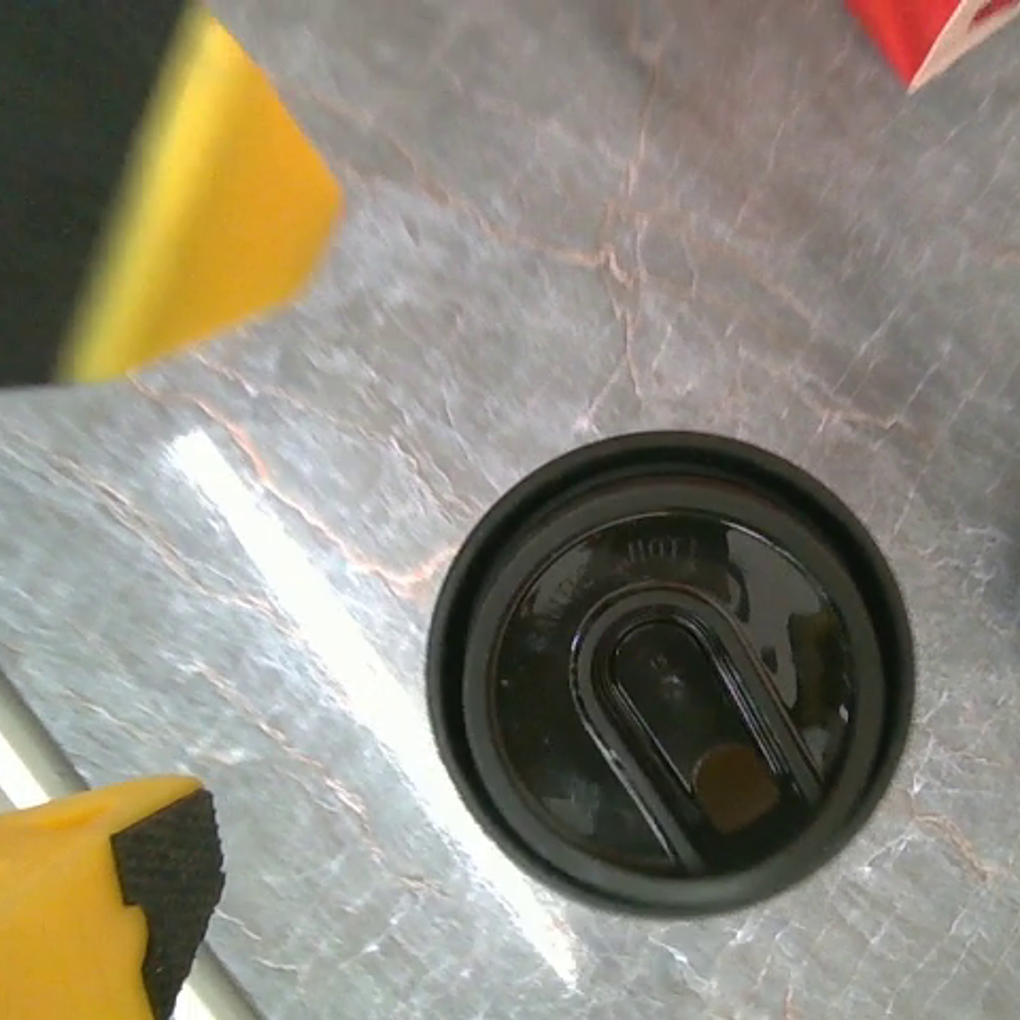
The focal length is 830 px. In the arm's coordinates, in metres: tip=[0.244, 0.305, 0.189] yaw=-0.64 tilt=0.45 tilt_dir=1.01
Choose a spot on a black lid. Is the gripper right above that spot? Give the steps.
Black lid: pixel (672, 638)
Going straight down, the gripper lands at: (639, 704)
Gap right in the image ~ 0.005 m
Gap up in the image ~ 0.011 m
Image right, in the arm's axes = (cos(yaw), sin(yaw)) = (cos(-0.64), sin(-0.64)) = (0.802, -0.597)
Image up, in the arm's axes = (-sin(yaw), cos(yaw)) = (0.597, 0.802)
Move = gap right * image right + gap up * image up = 0.005 * (0.802, -0.597) + 0.011 * (0.597, 0.802) = (0.011, 0.006) m
Target = tip + move = (0.244, 0.305) + (0.011, 0.006) = (0.255, 0.311) m
Length of the move = sqrt(0.011**2 + 0.006**2) = 0.013 m
Lined up (within 0.02 m)? 0.013 < 0.02, so yes
